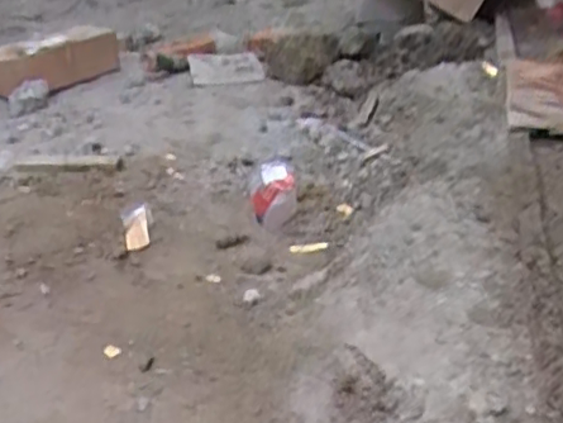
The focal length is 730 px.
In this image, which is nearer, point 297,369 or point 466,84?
point 297,369

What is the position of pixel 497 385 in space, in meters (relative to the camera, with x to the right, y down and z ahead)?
(0.220, 0.177, 0.749)

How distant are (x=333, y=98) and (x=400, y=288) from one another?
93.1 cm

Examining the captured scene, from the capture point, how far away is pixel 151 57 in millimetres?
1976

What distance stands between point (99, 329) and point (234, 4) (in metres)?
2.124

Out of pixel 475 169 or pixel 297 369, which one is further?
pixel 475 169

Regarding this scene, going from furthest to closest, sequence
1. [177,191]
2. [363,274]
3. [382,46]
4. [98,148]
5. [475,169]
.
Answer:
[382,46] → [98,148] → [177,191] → [475,169] → [363,274]

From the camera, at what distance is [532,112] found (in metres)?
1.259

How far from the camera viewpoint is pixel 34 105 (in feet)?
5.714

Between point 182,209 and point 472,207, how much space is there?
0.508m

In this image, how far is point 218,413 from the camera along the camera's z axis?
0.847 metres

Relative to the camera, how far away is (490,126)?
1338 millimetres

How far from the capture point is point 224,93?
1798 mm

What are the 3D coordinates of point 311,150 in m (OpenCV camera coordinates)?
(0.062, -0.126, 1.493)

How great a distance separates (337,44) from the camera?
1.970 metres

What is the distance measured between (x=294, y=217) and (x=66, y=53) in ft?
3.642

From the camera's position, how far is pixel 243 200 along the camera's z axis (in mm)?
1316

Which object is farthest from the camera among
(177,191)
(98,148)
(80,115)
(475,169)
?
(80,115)

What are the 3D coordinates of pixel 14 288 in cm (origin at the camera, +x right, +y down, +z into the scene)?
(-39.8, 11.4, 106.5)

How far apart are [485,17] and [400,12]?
0.342 m

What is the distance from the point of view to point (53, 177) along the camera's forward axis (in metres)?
1.406

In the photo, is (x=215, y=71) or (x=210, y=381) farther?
(x=215, y=71)

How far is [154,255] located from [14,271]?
0.717 ft
